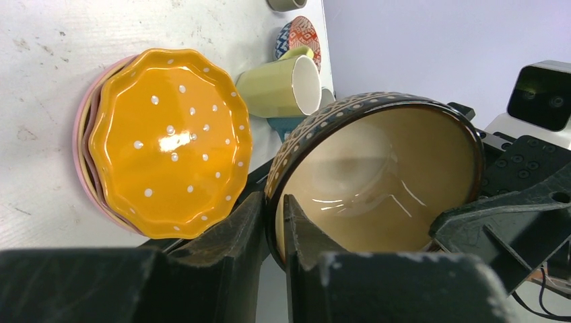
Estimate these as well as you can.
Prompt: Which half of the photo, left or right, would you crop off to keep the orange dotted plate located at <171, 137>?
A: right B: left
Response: A

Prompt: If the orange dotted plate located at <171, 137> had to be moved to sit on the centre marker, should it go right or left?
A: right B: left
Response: A

